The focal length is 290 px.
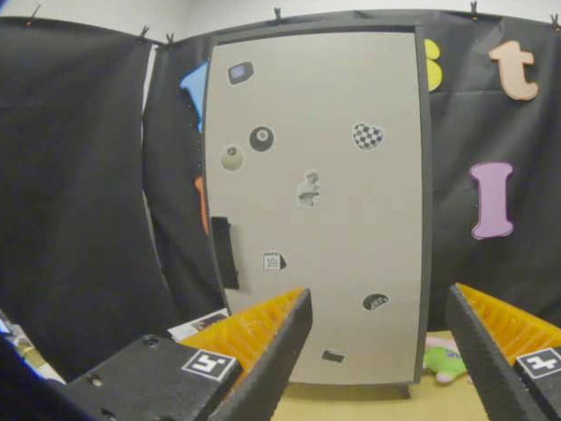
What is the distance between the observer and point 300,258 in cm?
50.7

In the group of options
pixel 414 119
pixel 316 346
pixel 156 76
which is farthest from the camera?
pixel 156 76

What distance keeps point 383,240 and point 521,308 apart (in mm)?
919

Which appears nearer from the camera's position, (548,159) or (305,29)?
(305,29)

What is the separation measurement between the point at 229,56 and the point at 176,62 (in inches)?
35.33

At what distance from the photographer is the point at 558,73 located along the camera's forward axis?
0.569 metres

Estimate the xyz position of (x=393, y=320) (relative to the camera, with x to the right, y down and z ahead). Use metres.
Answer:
(0.194, 0.245, 0.482)

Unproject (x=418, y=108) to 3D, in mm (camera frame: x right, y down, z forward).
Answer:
(211, -186, 390)

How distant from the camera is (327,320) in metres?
0.525

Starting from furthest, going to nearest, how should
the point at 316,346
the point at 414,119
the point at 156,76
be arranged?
the point at 156,76 → the point at 316,346 → the point at 414,119

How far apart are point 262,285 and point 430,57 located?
0.978 m

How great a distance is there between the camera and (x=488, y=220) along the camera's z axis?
31.82 inches

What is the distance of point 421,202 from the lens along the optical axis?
421 millimetres

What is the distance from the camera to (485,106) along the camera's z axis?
74.3 cm

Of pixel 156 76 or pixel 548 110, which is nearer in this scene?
pixel 548 110

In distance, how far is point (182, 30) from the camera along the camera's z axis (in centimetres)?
122.4

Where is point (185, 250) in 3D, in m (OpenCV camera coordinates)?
(-0.419, 0.202, 1.187)

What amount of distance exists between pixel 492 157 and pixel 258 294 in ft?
2.897

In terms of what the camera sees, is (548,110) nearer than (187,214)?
Yes

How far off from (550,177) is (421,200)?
2.489ft

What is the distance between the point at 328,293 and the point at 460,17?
1.185 metres

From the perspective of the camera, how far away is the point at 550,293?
2.347ft

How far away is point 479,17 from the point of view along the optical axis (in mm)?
669
